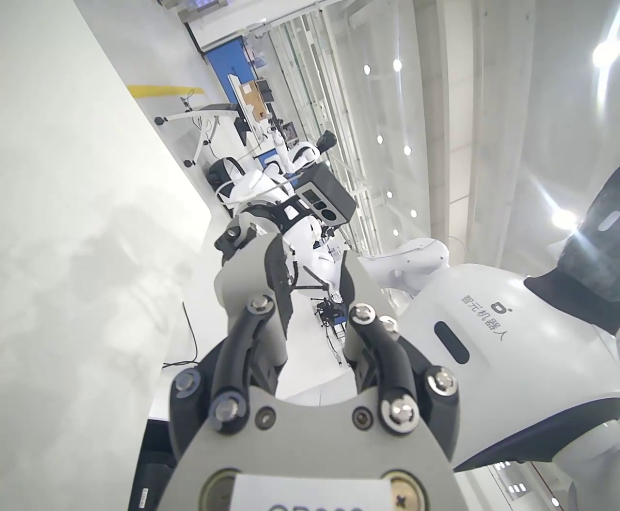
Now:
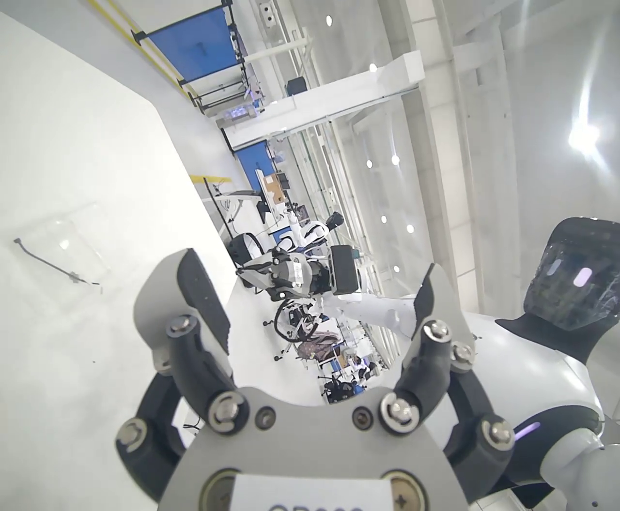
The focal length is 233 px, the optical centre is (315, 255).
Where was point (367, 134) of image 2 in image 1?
[366, 29]
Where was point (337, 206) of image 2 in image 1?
[329, 124]
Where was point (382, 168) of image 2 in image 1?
[382, 75]
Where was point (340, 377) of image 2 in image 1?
[331, 298]
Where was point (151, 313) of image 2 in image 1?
moved
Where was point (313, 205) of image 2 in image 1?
[302, 122]
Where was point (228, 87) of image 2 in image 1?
out of view
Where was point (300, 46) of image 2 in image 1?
out of view
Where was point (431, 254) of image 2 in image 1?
[427, 180]
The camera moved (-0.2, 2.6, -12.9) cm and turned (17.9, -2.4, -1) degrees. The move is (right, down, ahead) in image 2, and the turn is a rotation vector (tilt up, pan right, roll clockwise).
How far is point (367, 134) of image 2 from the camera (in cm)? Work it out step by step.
Match in image 1: (366, 29)
Lens distortion: too large to triangulate
Depth ≈ 539.1 cm
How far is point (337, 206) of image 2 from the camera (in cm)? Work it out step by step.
Match in image 1: (329, 124)
Lens distortion: small
Corrected for the turn = (329, 124) rotated by (-17.9, 2.4, 1) degrees = (338, 208)
Shift in y = 208 - 206 = 2 px, too small to triangulate
Depth ≈ 638.1 cm
